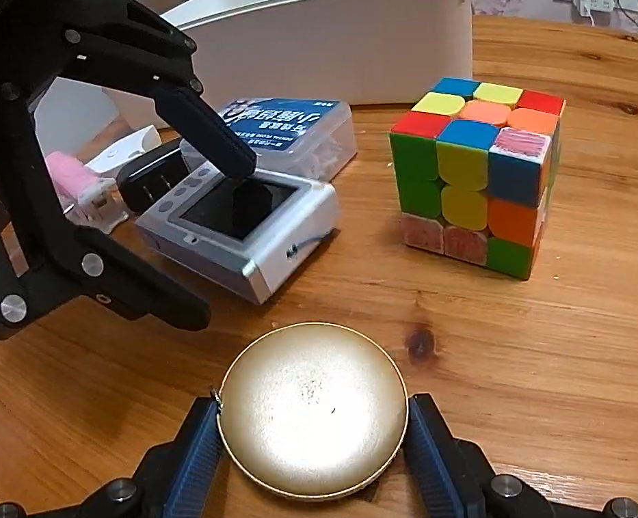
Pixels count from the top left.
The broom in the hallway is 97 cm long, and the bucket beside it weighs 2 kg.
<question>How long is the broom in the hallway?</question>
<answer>The broom in the hallway is 97 cm long.</answer>
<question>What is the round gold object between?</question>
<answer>The gripper's two lower fingers</answer>
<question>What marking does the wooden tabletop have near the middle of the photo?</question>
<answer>A dark knot in the wood grain</answer>
<question>Range to the spot at (528, 64)?</question>
<answer>28 centimeters</answer>
<question>Find the distance between the gold round case near (314, 418) and the camera.</question>
<answer>10 centimeters</answer>
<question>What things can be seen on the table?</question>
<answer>There is a puzzle cube, a round gold case, a grey device with a dark screen, a clear plastic box with a blue label, a black plug adapter and a few other small items.</answer>
